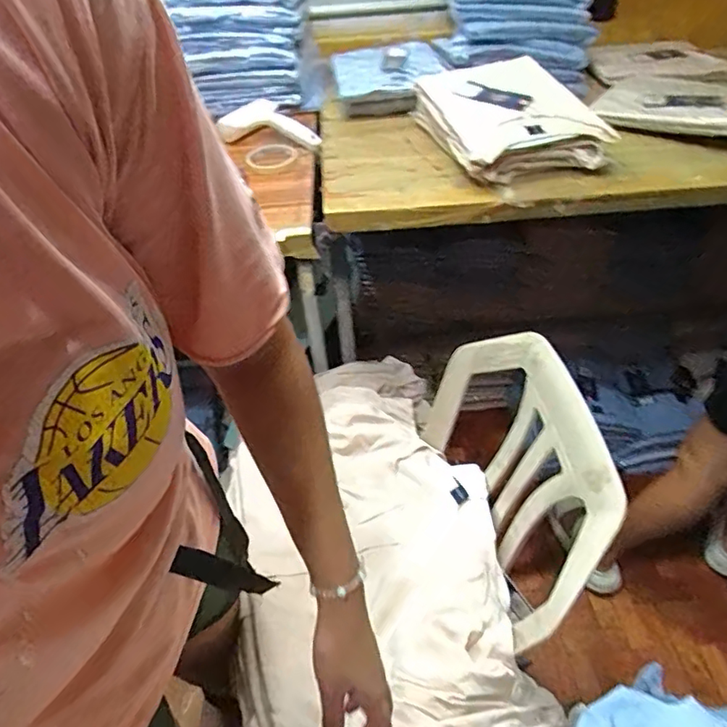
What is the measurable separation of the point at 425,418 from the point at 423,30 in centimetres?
83.2

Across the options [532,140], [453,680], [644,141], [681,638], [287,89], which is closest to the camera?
[453,680]

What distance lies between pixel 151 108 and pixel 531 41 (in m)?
1.029

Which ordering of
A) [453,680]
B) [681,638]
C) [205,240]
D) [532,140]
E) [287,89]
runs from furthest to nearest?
[681,638] > [287,89] > [532,140] > [453,680] > [205,240]

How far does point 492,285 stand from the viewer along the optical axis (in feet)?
4.497

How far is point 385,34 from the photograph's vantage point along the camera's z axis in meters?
1.200

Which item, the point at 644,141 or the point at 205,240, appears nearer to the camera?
the point at 205,240

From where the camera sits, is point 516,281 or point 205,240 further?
point 516,281

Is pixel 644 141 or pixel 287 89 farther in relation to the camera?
pixel 287 89

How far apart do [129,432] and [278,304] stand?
0.114 m

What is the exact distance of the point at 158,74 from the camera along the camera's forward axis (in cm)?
21.7

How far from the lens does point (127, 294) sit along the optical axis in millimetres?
240

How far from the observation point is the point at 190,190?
254mm

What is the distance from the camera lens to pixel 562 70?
1038 millimetres

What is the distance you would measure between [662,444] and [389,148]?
1045 millimetres

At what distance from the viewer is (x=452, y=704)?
1.862 ft

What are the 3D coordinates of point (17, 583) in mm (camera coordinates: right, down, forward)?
(-142, 90, 220)

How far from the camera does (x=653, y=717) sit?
43.4 centimetres

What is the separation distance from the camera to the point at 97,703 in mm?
403

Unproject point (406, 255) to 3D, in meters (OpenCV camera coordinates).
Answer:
(0.101, -0.255, 1.261)

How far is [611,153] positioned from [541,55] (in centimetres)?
32.3

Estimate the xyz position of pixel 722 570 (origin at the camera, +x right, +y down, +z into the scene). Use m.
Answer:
(0.850, 0.491, 1.269)

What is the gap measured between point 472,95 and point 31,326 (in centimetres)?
87.8
